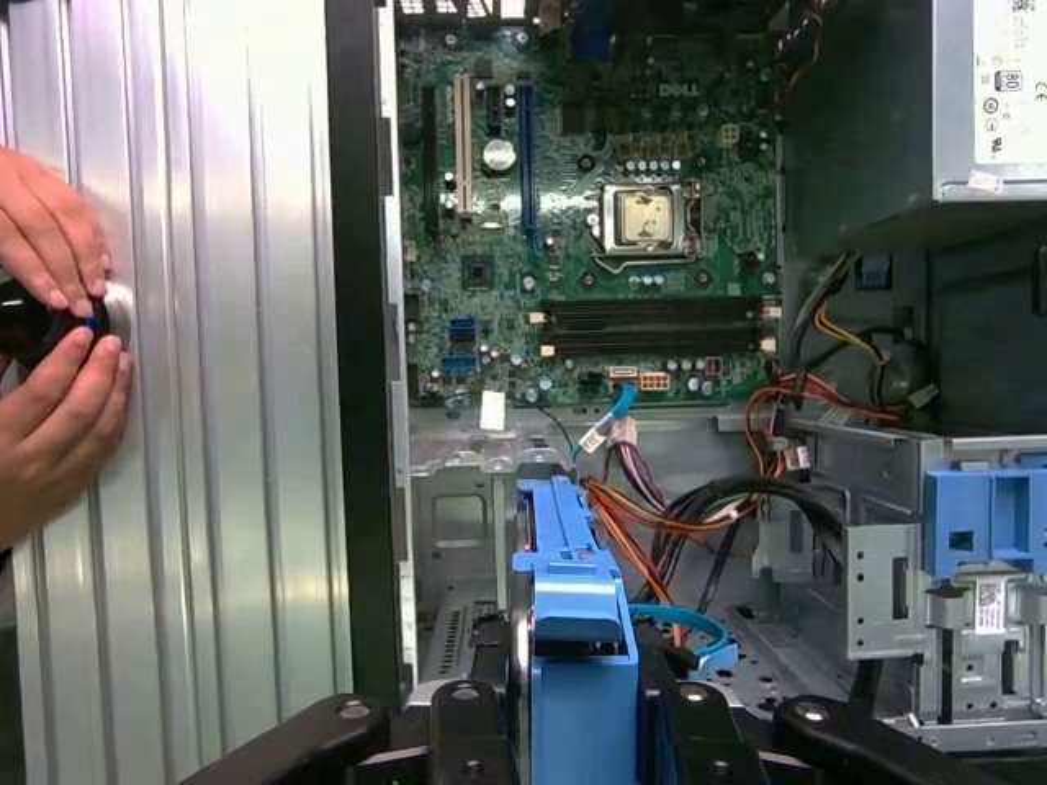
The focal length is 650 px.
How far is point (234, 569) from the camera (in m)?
0.437
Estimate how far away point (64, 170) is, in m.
0.418
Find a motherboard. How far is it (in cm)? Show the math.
Pixel: (586, 195)
Opposite edges: (585, 43), (594, 401)
Size in the image = √((594 − 585)² + (401 − 43)²) = 358 px
Real size ≈ 22.5 cm
Depth = focal length × real size ÷ size in the image = 650 × 22.5 ÷ 358 = 40.9 cm
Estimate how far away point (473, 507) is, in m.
0.436
